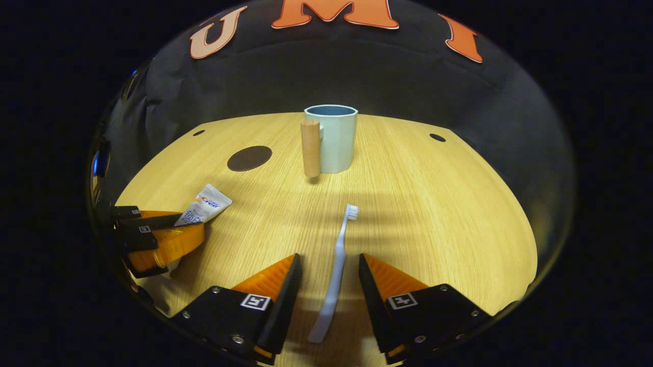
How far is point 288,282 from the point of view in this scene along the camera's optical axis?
3.51 inches

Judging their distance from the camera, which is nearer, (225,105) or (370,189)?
(370,189)

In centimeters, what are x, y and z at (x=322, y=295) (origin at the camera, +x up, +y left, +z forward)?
(-9.9, 0.4, 10.5)

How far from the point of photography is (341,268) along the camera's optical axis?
0.124 metres

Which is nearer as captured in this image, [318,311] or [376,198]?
[318,311]

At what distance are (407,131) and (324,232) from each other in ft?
1.277

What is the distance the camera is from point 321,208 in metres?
0.184

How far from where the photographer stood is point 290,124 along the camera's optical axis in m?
0.396

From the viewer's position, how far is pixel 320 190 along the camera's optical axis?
205mm

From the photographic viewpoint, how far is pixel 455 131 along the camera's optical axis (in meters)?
0.443

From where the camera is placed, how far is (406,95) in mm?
394

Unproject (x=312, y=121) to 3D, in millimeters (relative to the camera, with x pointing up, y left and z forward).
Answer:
(73, 14, 147)

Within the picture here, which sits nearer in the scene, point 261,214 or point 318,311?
point 318,311

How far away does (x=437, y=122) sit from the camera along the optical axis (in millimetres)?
446

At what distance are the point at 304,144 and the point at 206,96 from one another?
1.873 feet

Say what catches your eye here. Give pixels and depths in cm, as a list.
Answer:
- cup (334, 138): 18.2 cm
- dark coaster (249, 158): 26.6 cm
- toothbrush (336, 273): 11.9 cm

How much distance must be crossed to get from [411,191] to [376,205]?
0.210 feet

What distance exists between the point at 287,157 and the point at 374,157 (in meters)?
0.148
